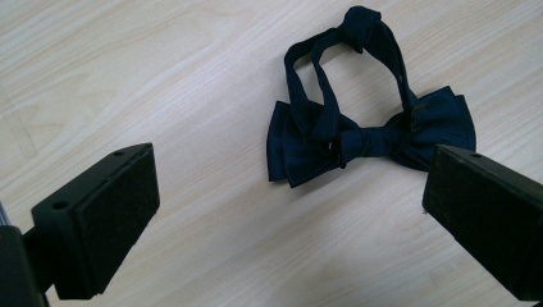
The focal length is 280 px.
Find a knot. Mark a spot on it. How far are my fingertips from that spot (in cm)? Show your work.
Where the fingertips would meet: pixel (296, 158), depth ≈ 11.2 cm
Knot: pixel (363, 17), depth ≈ 15.0 cm
Ahead = object depth − fingertip depth = 15.0 − 11.2 = 3.8 cm
Right of the fingertips ≈ 4.0 cm
Down from the fingertips ≈ -7.6 cm
Total distance = √(ahead² + right² + down²) = √(3.8² + 4.0² + (-7.6)²) = 9.4 cm
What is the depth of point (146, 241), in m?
0.170
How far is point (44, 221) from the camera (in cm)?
5.6
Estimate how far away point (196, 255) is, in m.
0.167
